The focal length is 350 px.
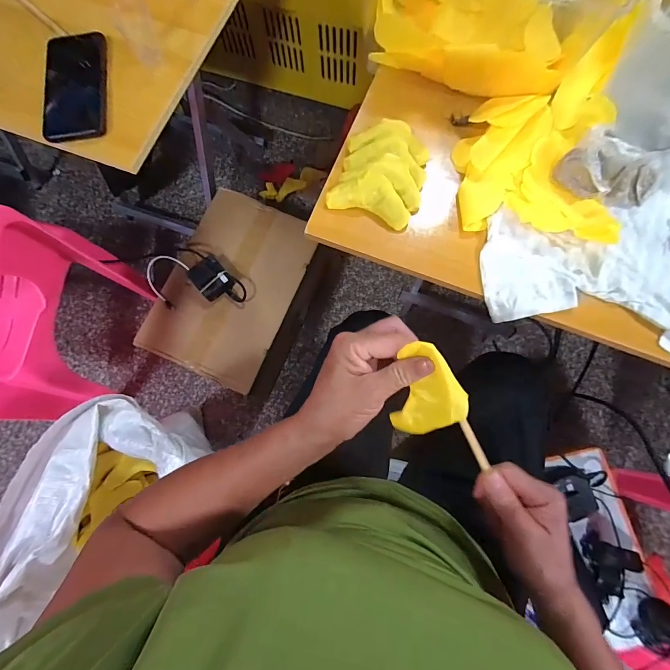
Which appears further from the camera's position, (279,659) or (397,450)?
(397,450)

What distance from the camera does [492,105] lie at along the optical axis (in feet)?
1.509

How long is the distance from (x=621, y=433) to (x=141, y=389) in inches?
47.58

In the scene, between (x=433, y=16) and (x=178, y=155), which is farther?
(x=178, y=155)

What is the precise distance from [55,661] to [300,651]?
0.124 metres

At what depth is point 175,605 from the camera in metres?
0.192

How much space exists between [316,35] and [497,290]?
36.23 inches

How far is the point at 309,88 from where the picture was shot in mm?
1046

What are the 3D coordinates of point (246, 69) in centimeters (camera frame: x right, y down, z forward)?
(-26.2, -78.8, 102.9)

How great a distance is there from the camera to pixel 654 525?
2.667ft

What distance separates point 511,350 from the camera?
91.1cm

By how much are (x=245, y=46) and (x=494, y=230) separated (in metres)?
0.988

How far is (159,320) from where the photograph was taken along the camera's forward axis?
746mm

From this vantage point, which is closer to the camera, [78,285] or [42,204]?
[78,285]

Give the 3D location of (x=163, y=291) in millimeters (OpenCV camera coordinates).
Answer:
(-381, -96, 771)

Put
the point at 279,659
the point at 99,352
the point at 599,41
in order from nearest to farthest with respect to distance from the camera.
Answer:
1. the point at 279,659
2. the point at 599,41
3. the point at 99,352

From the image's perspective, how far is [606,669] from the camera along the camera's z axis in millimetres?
275

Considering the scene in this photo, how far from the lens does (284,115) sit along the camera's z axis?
1114 mm

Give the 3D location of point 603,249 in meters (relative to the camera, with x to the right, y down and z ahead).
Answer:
(0.338, -0.107, 0.436)

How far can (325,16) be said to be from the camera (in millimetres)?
866

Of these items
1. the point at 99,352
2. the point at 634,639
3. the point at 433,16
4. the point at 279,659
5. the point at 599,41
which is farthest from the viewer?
the point at 99,352

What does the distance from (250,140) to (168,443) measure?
92.5 centimetres

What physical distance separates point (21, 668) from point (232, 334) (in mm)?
616
